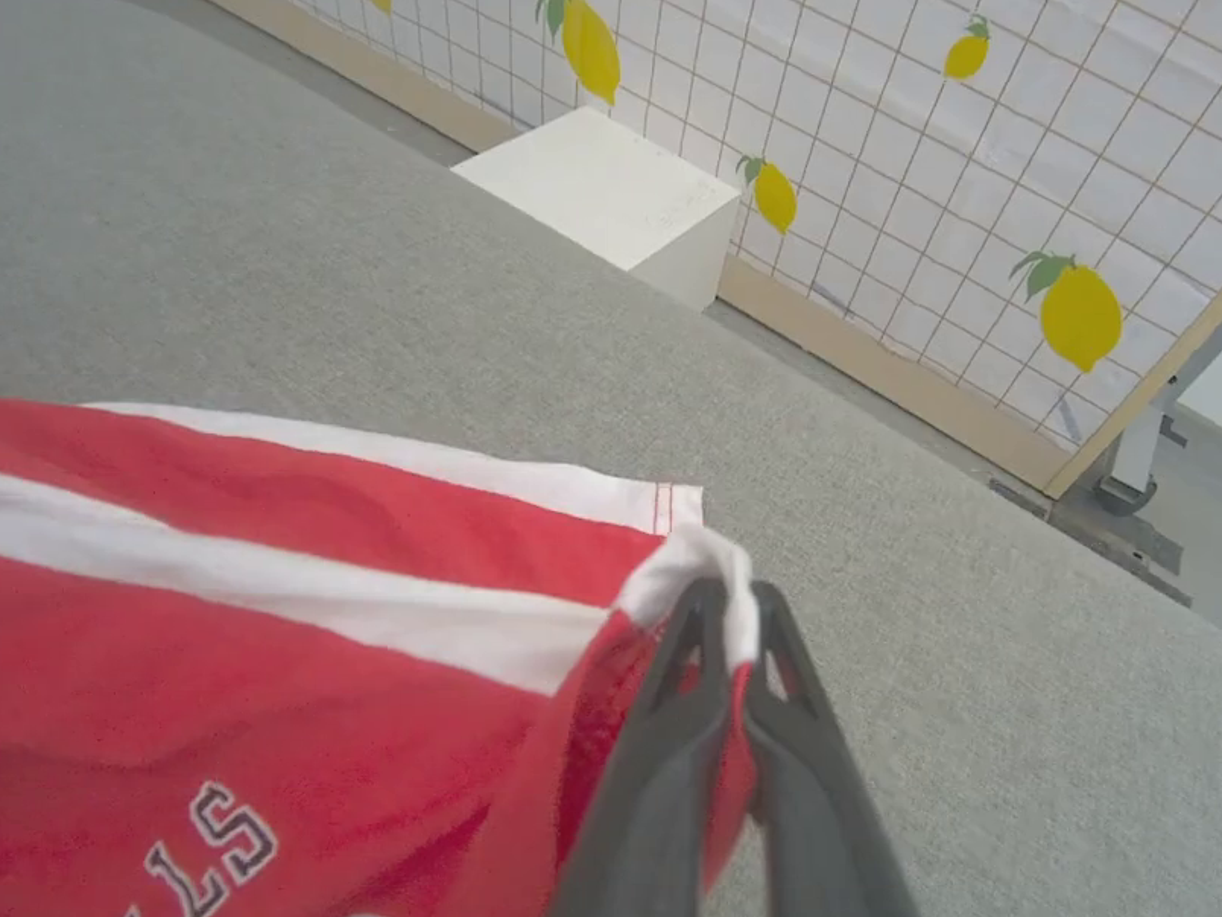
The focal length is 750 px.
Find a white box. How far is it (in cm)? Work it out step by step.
Pixel: (611, 198)
Edges: (515, 136), (724, 255)
Span in the image = sqrt((724 - 515)^2 + (255 - 136)^2) = 241 px
Physical span: about 25.2 cm
Distance = focal length * physical span / span in the image = 750 * 25.2 / 241 = 78.4 cm
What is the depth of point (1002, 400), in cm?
78.8
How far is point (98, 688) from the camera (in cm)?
15.3
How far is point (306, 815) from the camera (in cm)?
15.0
